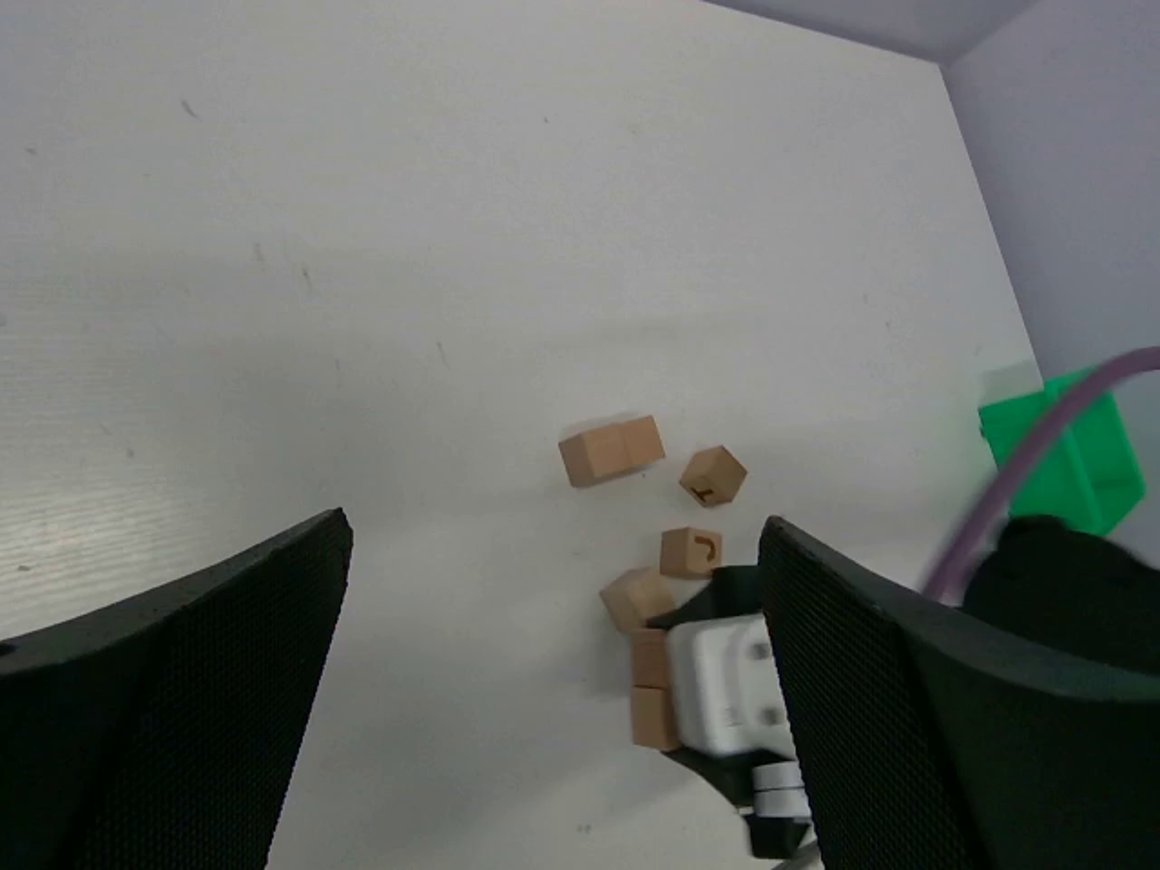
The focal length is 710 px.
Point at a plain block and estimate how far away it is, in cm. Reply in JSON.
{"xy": [638, 597], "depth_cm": 43.6}
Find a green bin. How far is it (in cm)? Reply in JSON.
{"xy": [1097, 457], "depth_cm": 73.4}
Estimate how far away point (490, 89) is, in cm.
50.3
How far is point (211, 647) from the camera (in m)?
0.095
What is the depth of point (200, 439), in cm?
35.8
